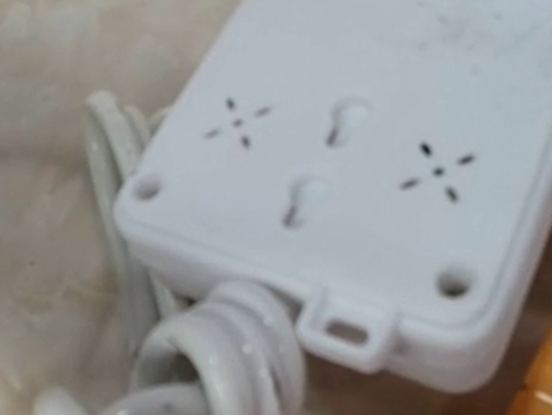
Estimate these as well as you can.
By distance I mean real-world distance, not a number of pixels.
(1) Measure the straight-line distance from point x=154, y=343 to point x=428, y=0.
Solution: 9.1 cm.
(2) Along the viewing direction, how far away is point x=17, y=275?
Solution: 25.8 cm.
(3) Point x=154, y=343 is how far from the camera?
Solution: 13.1 cm.
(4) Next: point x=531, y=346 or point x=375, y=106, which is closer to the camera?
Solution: Point x=375, y=106.
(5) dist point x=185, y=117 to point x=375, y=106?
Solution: 3.9 cm.
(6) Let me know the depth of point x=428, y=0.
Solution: 16.3 cm.
